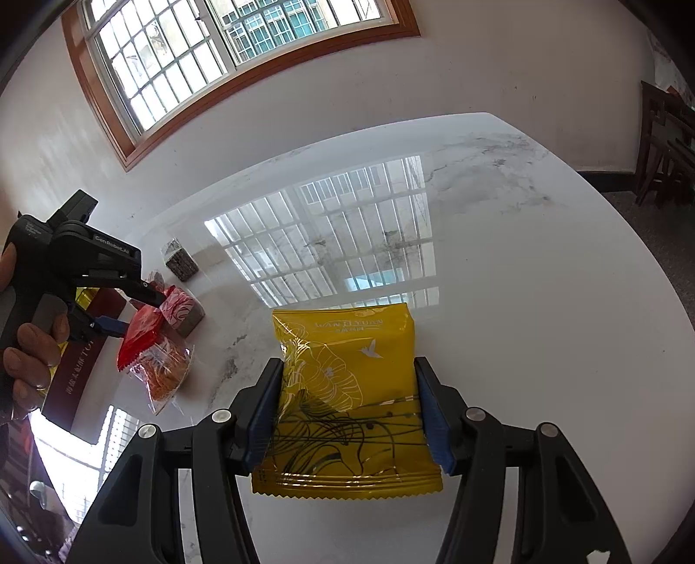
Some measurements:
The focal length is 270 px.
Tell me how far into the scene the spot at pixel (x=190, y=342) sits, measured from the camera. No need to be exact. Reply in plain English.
It's 19 cm away.
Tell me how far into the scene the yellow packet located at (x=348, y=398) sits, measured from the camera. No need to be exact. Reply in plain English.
It's 9 cm away.
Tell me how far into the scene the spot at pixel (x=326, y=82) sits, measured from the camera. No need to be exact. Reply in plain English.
It's 77 cm away.
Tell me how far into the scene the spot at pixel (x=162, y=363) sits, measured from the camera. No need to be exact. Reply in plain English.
It's 15 cm away.
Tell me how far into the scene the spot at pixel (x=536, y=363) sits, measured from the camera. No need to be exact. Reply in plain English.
It's 10 cm away.
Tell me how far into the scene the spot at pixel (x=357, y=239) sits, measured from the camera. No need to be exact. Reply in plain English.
It's 21 cm away.
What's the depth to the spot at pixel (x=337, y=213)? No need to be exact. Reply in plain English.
It's about 25 cm away.
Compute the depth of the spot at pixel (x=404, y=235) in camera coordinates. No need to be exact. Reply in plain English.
Depth: 20 cm.
